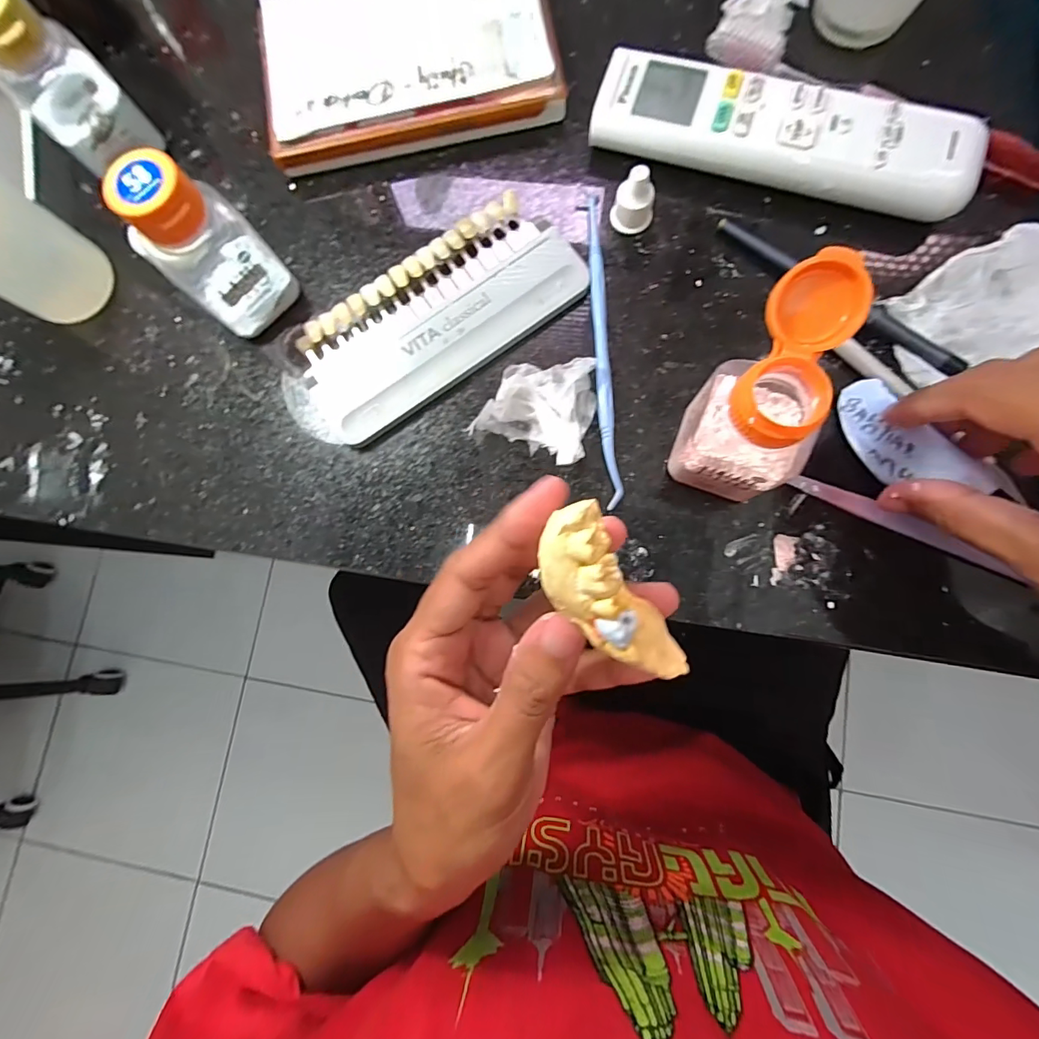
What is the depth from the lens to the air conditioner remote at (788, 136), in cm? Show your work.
Edge pixels: (598, 91), (981, 175)
True size across the view ≈ 19.1 cm
Size in pixels = sqrt((981 - 598)^2 + (175 - 91)^2) = 392 px
Focal length ≈ 460 px
Distance = focal length * true size / size in pixels = 460 * 19.1 / 392 = 22.4 cm
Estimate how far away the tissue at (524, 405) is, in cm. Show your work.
Edge pixels: (474, 418), (594, 418)
True size across the view ≈ 5.7 cm
Size in pixels = 594 - 474 = 120 px
Distance = focal length * true size / size in pixels = 460 * 5.7 / 120 = 21.9 cm
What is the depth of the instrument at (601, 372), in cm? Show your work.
Edge pixels: (589, 198), (615, 509)
True size across the view ≈ 15.3 cm
Size in pixels = sqrt((615 - 589)^2 + (509 - 198)^2) = 312 px
Distance = focal length * true size / size in pixels = 460 * 15.3 / 312 = 22.6 cm
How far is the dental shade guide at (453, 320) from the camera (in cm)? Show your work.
Edge pixels: (289, 412), (559, 233)
True size across the view ≈ 16.3 cm
Size in pixels = sqrt((559 - 289)^2 + (412 - 233)^2) = 324 px
Distance = focal length * true size / size in pixels = 460 * 16.3 / 324 = 23.1 cm
